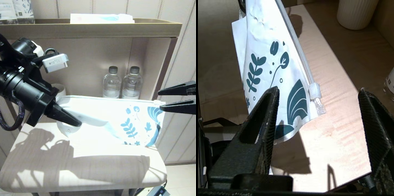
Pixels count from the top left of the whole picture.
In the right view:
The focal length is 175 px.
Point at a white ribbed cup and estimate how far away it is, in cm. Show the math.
Position in the image: (355, 13)
Endpoints: (336, 15), (372, 15)
Apparent size = 372 − 336 = 36 px
True size ≈ 9.2 cm
Distance from the camera = focal length × true size / apparent size = 175 × 9.2 / 36 = 44.7 cm
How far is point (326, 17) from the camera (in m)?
0.496
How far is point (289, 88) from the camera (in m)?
0.158
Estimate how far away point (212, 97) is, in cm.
137.0
